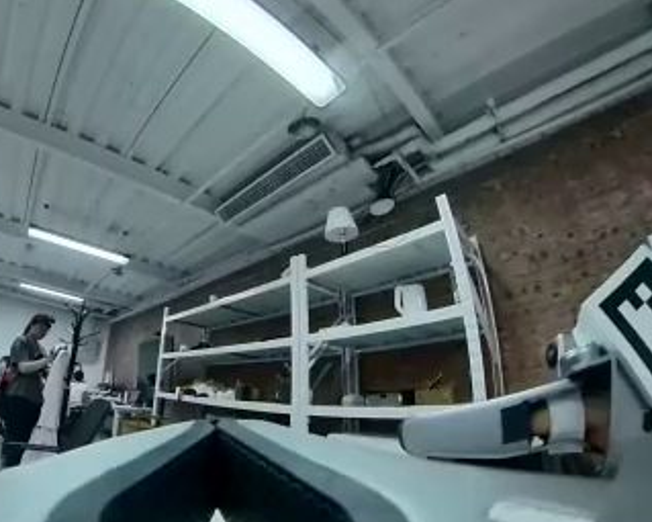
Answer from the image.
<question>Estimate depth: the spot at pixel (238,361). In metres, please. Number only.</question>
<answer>3.02</answer>
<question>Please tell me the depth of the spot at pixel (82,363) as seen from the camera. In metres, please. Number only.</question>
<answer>3.98</answer>
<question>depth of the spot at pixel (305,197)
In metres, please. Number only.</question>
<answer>2.57</answer>
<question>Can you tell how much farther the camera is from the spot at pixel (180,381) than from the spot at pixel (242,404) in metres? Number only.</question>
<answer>1.43</answer>
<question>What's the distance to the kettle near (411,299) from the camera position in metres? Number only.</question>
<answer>1.94</answer>
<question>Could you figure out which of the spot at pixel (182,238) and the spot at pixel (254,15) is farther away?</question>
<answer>spot at pixel (182,238)</answer>
